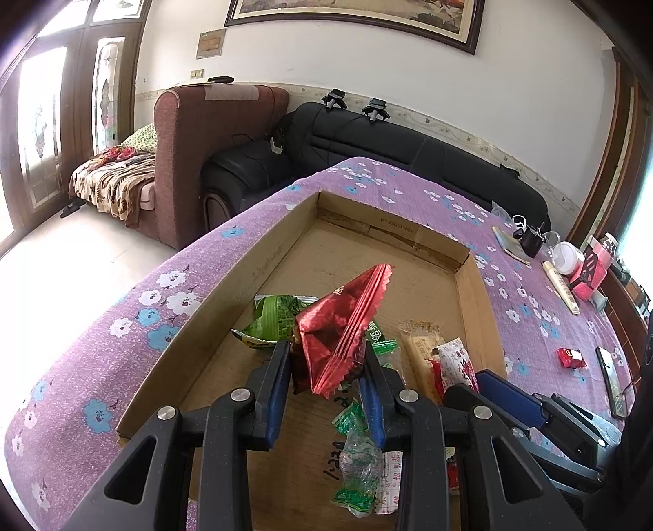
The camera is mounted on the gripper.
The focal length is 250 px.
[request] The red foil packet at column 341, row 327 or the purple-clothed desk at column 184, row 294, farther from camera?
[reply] the purple-clothed desk
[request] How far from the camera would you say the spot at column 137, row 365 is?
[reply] 12.2 centimetres
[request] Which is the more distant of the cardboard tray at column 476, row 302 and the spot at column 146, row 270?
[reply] the spot at column 146, row 270
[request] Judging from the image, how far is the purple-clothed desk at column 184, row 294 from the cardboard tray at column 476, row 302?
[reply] 27.0 centimetres
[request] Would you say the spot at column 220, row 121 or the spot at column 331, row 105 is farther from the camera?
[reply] the spot at column 331, row 105
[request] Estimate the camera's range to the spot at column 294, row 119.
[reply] 135.1 centimetres
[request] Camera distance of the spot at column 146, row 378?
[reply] 9.2 centimetres
